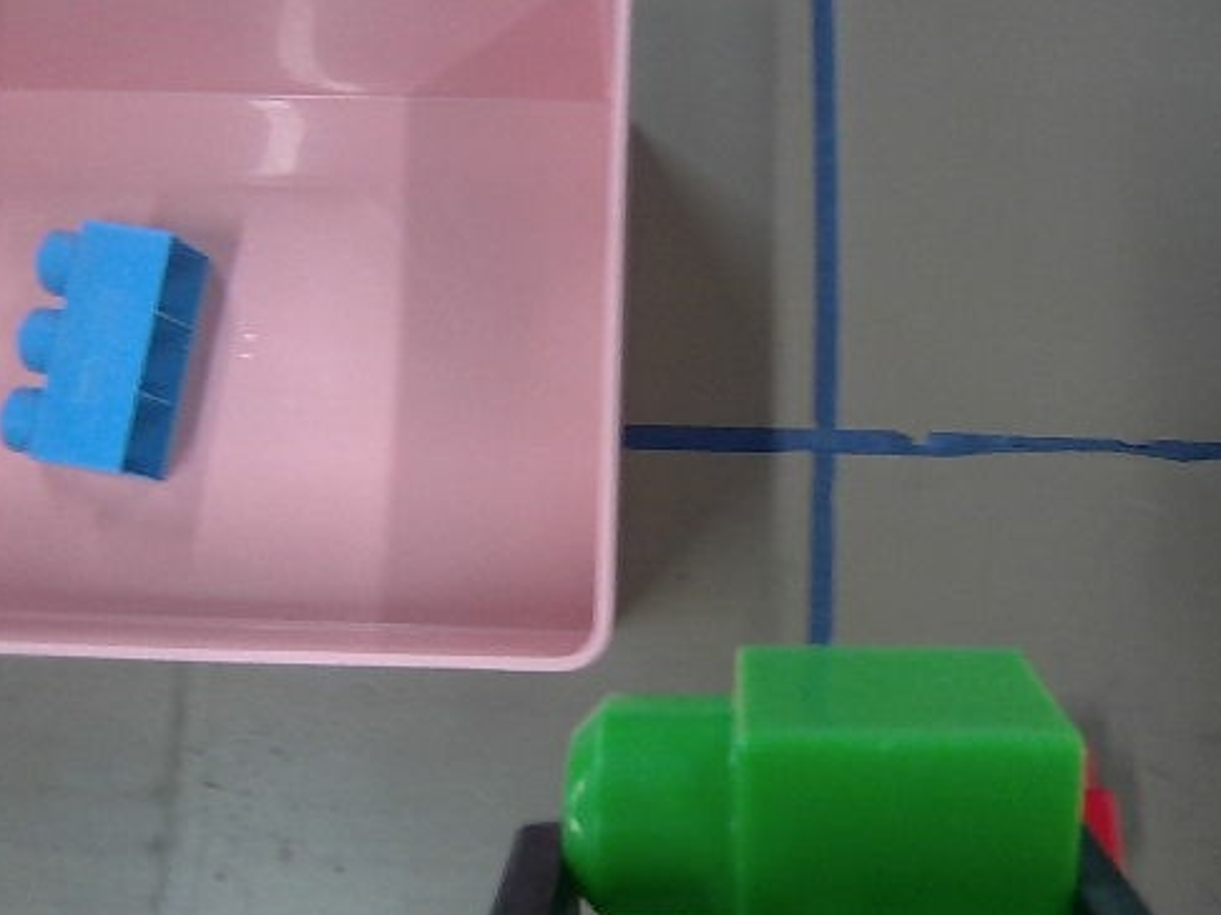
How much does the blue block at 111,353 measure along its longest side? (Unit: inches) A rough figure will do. around 4 inches
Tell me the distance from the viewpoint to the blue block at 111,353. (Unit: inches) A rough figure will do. It's 17 inches away.
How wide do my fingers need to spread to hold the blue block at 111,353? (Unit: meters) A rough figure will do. About 0.06 meters.
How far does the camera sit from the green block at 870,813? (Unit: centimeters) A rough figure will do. About 13 centimeters.
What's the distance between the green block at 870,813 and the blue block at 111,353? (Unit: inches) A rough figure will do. They're about 16 inches apart.
